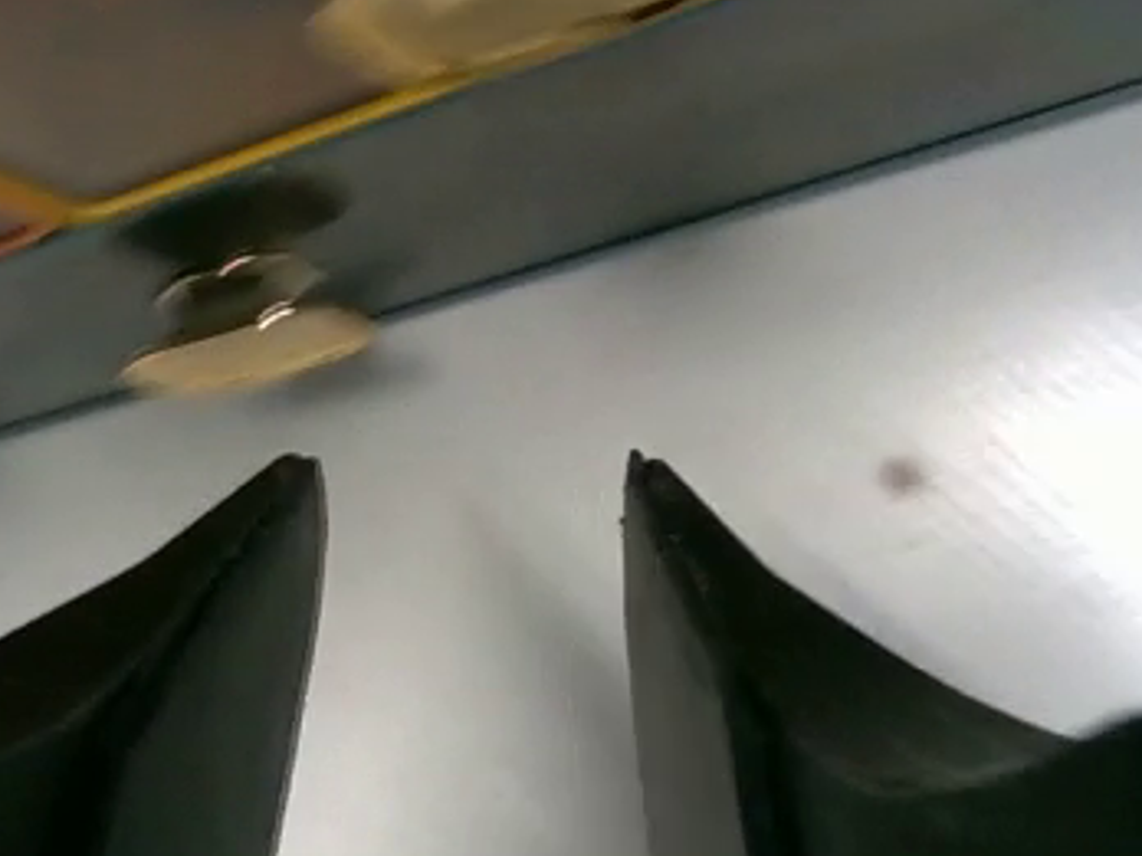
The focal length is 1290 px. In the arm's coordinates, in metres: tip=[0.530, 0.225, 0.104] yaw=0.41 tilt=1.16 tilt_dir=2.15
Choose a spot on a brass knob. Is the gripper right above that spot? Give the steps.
Brass knob: at (244, 319)
Where the gripper would land: (660, 550)
Gap right in the image ≈ -0.052 m
Gap up in the image ≈ 0.033 m
Image right, in the arm's axes = (cos(yaw), sin(yaw)) = (cos(0.41), sin(0.41)) = (0.917, 0.399)
Image up, in the arm's axes = (-sin(yaw), cos(yaw)) = (-0.399, 0.917)
Move = gap right × image right + gap up × image up = -0.052 × (0.917, 0.399) + 0.033 × (-0.399, 0.917) = (-0.061, 0.010) m
New position = tip + move = (0.530, 0.225) + (-0.061, 0.010) = (0.469, 0.235) m
Distance to move = √((-0.061)² + 0.010²) = 0.062 m
Lined up (within 0.02 m)? 0.062 ≥ 0.02, so no
